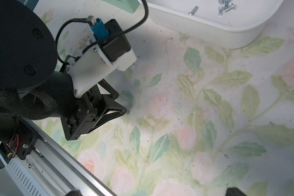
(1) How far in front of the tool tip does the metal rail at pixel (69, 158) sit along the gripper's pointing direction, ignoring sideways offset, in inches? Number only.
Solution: 7.8
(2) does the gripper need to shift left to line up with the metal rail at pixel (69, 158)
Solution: Yes.
